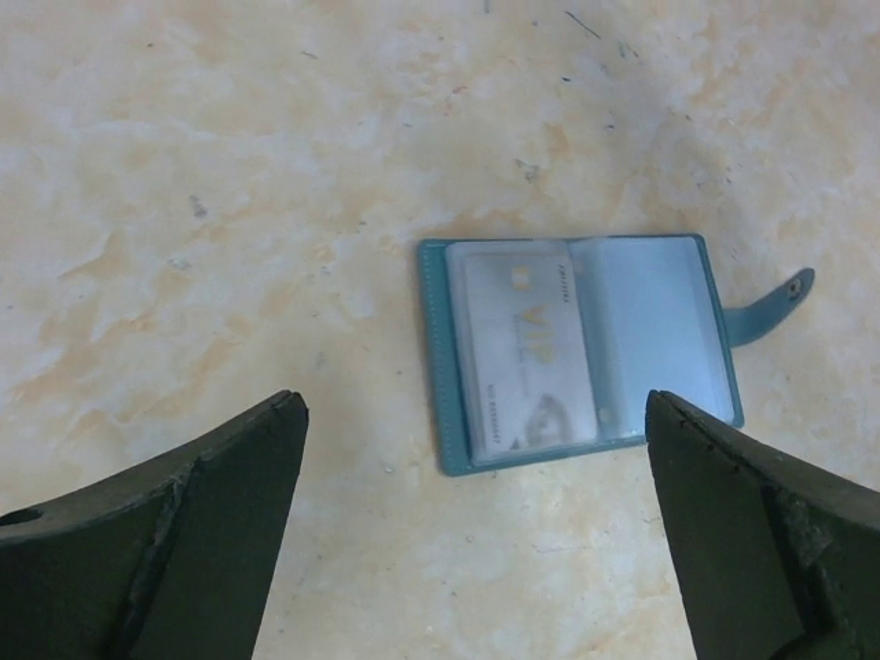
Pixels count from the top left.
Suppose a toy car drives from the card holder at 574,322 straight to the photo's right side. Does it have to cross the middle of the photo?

no

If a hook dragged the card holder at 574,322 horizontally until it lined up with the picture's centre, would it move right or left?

left

